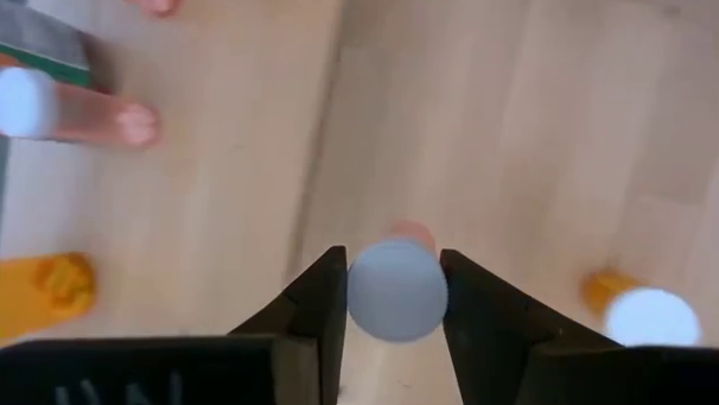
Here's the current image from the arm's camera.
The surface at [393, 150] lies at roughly 31.9 centimetres from the camera.
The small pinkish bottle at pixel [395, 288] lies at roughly 9.8 centimetres from the camera.
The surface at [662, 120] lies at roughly 26.5 centimetres from the camera.
